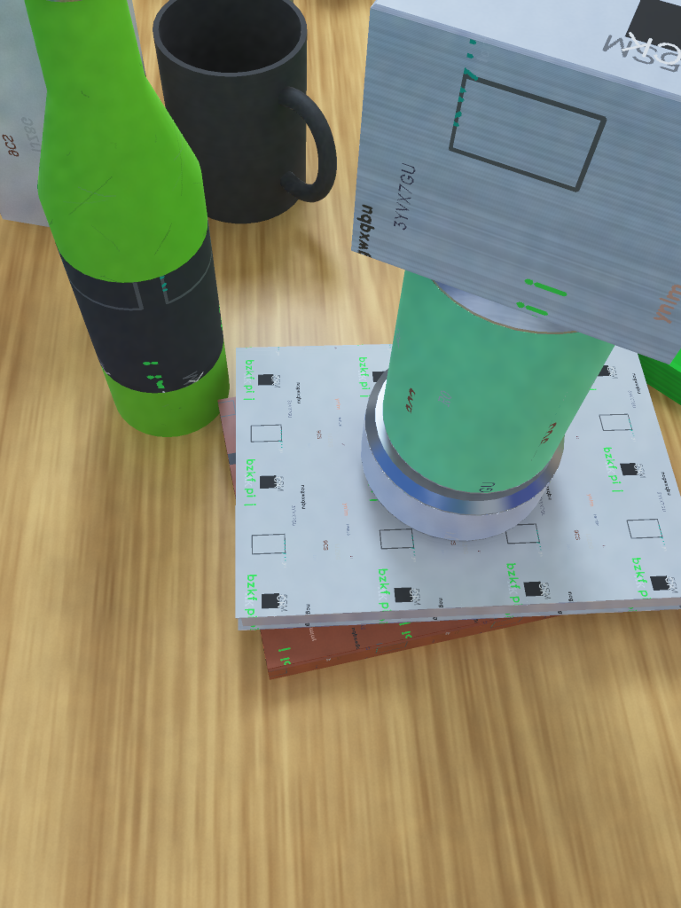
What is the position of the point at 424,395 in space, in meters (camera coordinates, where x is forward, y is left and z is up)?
(0.275, -0.029, 0.020)

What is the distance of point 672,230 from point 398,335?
11.2 centimetres

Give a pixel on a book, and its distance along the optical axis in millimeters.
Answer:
(405, 574), 338 millimeters

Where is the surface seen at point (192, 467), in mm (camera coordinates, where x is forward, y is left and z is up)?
(395, 73, -7)

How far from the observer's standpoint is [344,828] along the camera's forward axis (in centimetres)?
31.8

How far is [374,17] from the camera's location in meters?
0.17

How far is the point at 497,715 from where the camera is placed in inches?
13.48

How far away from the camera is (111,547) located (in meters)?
0.37

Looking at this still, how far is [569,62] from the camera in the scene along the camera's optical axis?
161 mm

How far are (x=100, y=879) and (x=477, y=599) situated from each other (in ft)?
0.60

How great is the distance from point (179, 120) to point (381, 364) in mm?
175

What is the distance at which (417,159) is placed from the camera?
7.67 inches

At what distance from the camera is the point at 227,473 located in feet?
1.29

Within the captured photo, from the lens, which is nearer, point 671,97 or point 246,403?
point 671,97

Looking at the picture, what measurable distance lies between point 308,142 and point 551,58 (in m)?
0.38

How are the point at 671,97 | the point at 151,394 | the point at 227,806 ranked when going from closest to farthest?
the point at 671,97
the point at 227,806
the point at 151,394

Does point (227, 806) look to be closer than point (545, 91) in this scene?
No

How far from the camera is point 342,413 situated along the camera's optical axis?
37.6 cm
